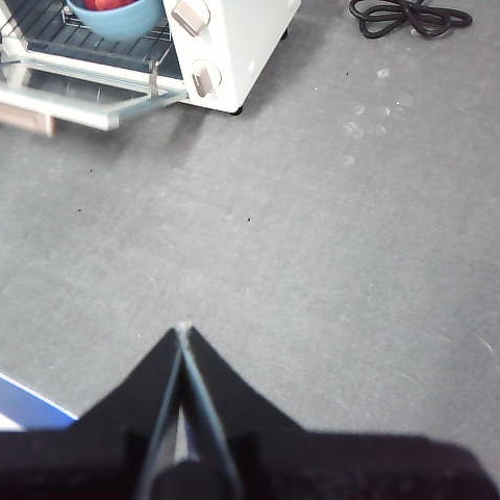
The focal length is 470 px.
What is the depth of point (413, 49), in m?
0.58
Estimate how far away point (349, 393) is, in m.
0.40
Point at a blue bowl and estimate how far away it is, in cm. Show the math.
Pixel: (126, 23)
Opposite edges: (81, 20), (158, 20)
Apparent size = 158 - 81 = 77 px
Actual size ≈ 8.1 cm
Distance = focal length × actual size / apparent size = 470 × 8.1 / 77 = 49.4 cm
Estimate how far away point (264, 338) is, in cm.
44.1
